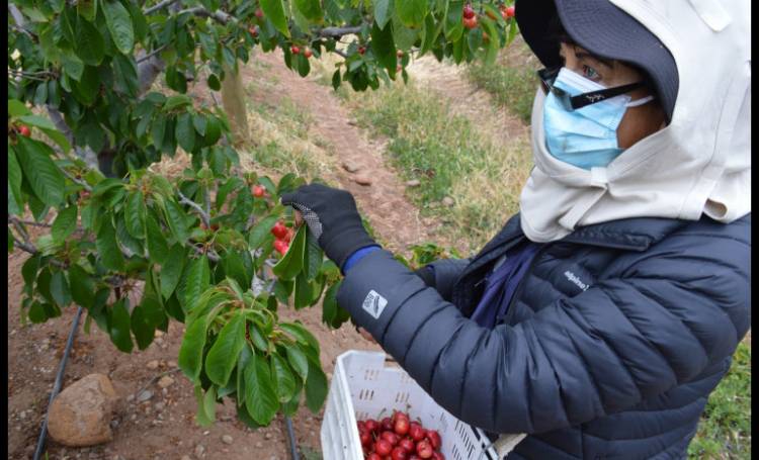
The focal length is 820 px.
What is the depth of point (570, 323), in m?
1.022
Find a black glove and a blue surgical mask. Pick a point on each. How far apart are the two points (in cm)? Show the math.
Black glove: pixel (331, 219), depth ≈ 120.9 cm
Blue surgical mask: pixel (584, 123), depth ≈ 114.7 cm
Difference across the image ≈ 38.2 cm
Depth difference = 120.9 − 114.7 = 6.2 cm
Distance = √(difference across the image² + depth difference²) = √(38.2² + 6.2²) = 38.7 cm
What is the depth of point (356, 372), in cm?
146.8
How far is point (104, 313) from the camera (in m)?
1.624
